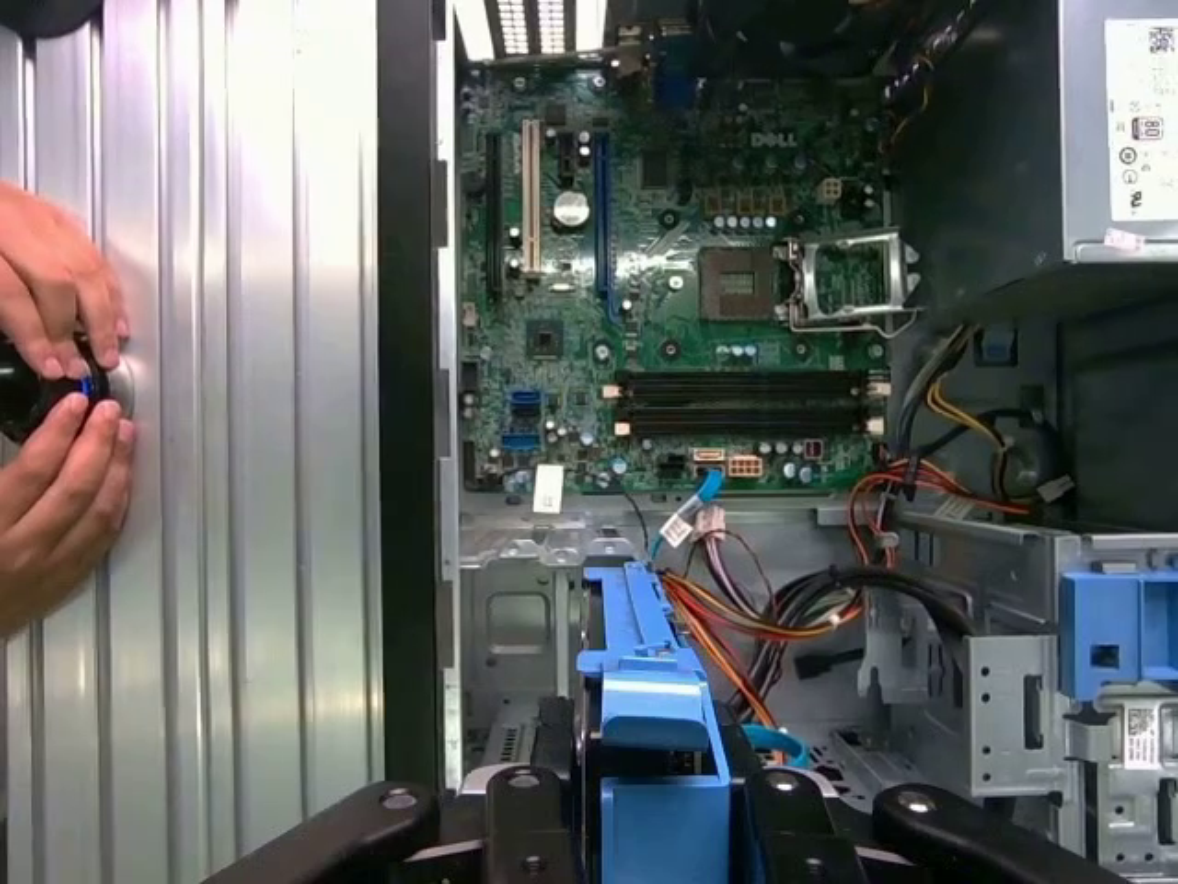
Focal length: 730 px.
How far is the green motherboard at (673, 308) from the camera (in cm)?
41.7
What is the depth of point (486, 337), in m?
0.411
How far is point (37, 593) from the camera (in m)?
0.395
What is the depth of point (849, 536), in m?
0.426
